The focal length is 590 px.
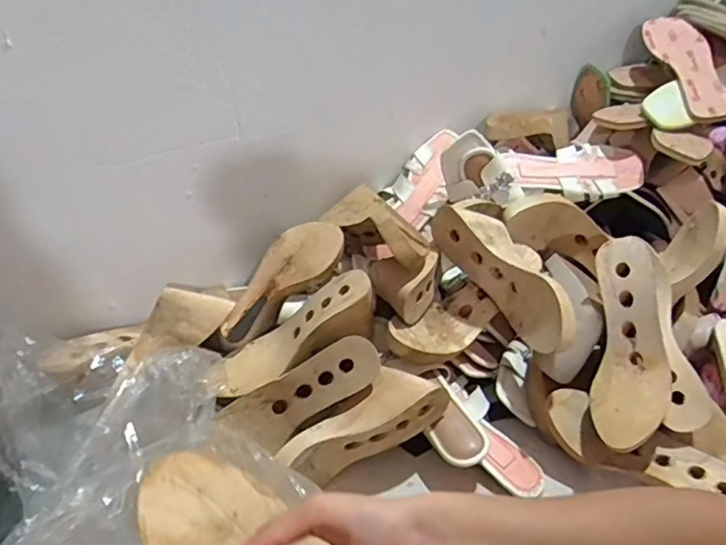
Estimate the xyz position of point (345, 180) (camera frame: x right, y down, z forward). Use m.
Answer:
(-0.025, -0.133, 0.862)

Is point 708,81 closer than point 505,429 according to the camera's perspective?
No

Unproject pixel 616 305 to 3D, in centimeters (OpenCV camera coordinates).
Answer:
(28.3, 3.7, 64.4)

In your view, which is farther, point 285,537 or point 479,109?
point 479,109

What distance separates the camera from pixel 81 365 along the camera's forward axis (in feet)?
2.337

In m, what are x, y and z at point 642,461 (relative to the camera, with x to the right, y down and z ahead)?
(0.302, 0.205, 0.621)

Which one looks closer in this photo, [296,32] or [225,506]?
[225,506]

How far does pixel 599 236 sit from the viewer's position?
77.7 centimetres

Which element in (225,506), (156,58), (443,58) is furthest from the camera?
(443,58)

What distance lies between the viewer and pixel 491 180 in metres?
0.807

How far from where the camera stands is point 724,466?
573mm

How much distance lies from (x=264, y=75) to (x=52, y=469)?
49.4 centimetres

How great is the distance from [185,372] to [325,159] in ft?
1.164

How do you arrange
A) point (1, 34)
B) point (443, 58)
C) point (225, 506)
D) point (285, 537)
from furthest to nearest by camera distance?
1. point (443, 58)
2. point (1, 34)
3. point (225, 506)
4. point (285, 537)

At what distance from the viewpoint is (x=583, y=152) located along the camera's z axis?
864 millimetres

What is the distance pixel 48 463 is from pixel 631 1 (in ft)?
3.251

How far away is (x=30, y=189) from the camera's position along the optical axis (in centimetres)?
66.2

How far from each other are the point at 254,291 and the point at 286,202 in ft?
0.490

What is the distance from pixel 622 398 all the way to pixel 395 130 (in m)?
0.471

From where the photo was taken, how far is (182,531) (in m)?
0.384

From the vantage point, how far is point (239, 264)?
84.3 cm

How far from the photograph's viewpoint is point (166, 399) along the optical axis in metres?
0.635

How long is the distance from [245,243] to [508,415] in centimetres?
42.0
